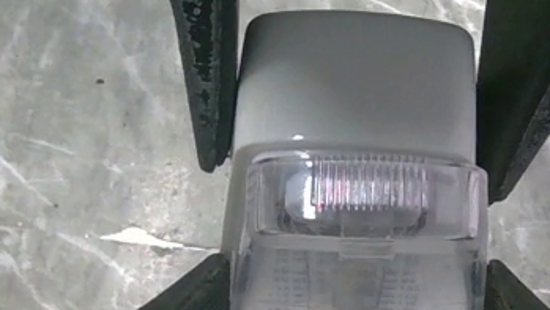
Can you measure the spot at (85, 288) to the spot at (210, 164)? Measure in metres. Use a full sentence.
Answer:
From the spot at (85, 288) to the spot at (210, 164) it is 0.192 metres.
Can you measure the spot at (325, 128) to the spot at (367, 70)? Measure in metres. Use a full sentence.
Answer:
From the spot at (325, 128) to the spot at (367, 70) it is 0.012 metres.
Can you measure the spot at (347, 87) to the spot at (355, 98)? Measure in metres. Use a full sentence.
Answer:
From the spot at (347, 87) to the spot at (355, 98) it is 0.002 metres.
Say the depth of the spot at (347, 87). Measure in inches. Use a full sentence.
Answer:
Looking through the camera, the spot at (347, 87) is about 4.3 inches away.
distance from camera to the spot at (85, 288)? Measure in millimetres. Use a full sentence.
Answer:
The spot at (85, 288) has a depth from the camera of 301 millimetres.
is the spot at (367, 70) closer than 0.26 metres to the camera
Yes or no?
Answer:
yes
